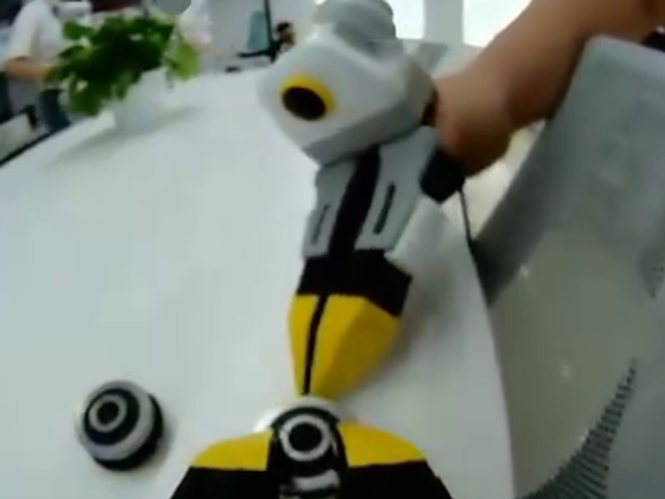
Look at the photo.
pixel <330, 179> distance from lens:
0.199 metres
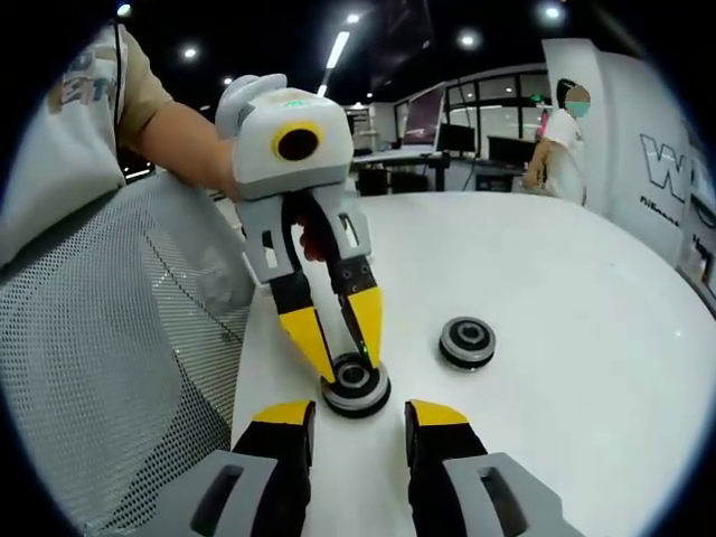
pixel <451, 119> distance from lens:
3.230 metres
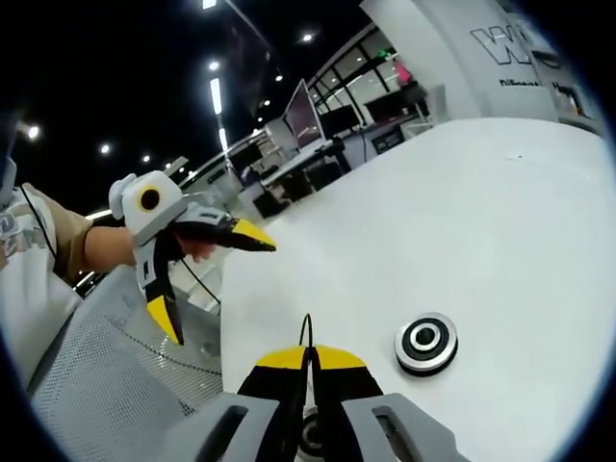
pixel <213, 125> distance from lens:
3.146 metres
